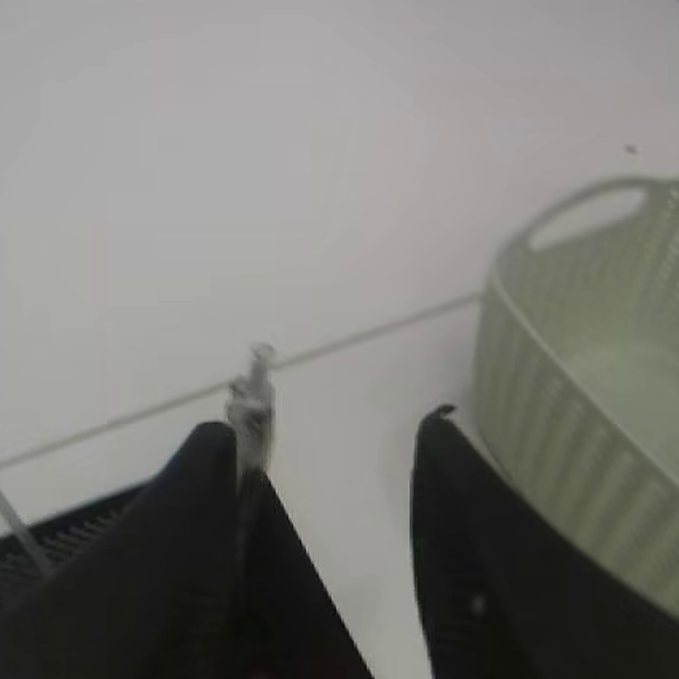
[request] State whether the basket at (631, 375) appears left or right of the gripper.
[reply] Right
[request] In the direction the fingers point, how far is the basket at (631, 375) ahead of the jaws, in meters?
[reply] 0.233 m
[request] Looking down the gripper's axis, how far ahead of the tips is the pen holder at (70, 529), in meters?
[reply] 0.050 m
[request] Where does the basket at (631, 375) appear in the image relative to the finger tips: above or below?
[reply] Above
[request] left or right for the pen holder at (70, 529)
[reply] Left
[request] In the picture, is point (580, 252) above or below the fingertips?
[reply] Above
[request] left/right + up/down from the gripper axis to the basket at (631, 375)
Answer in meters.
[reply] 0.149 m right, 0.109 m down
